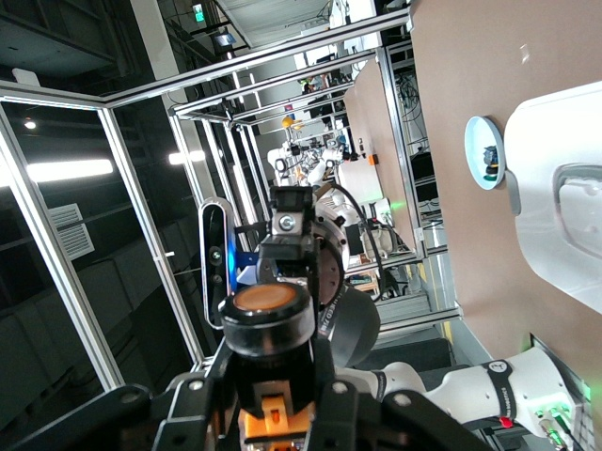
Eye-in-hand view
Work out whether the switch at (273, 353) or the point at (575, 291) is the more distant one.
The point at (575, 291) is deeper.
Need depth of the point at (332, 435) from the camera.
8.8 centimeters from the camera.
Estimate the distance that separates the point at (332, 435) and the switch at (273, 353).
Somewhere around 4.4 centimeters.
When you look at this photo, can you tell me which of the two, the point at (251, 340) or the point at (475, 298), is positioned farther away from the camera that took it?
The more distant is the point at (475, 298).
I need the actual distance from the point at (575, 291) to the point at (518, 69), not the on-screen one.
It's about 47.2 centimeters.
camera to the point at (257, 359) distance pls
Depth: 13.0 centimeters.
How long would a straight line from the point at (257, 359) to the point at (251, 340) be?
It's about 0.8 centimeters.
